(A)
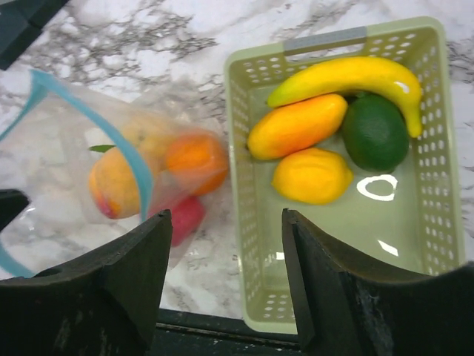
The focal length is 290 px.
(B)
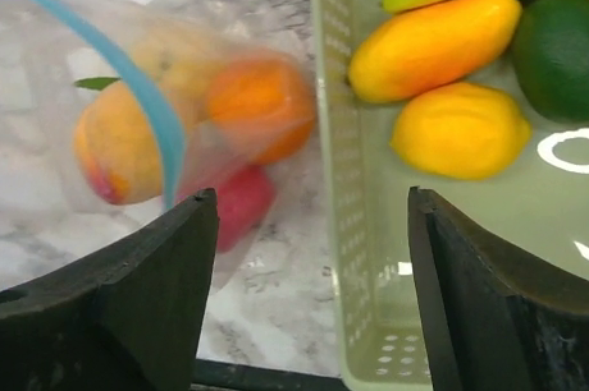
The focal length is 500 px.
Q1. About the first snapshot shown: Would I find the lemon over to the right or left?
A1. right

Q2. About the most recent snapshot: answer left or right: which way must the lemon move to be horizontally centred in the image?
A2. left

